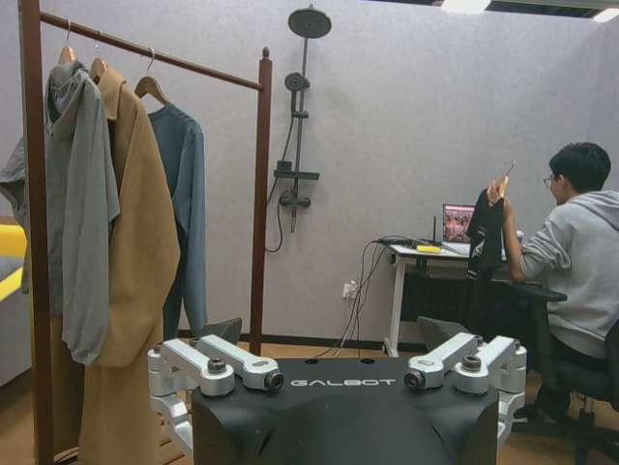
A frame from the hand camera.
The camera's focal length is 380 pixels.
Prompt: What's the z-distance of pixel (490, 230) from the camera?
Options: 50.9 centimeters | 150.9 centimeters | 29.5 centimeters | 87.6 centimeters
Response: 150.9 centimeters

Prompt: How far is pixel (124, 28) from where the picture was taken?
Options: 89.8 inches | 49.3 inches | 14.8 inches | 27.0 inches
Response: 89.8 inches

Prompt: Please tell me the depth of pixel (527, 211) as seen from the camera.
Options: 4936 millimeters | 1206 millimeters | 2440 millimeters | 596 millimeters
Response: 2440 millimeters

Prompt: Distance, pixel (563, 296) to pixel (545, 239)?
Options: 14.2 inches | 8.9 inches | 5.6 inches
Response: 8.9 inches

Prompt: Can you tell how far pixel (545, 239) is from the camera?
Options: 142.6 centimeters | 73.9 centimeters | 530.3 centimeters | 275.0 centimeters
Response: 142.6 centimeters

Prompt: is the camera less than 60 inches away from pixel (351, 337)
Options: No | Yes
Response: No

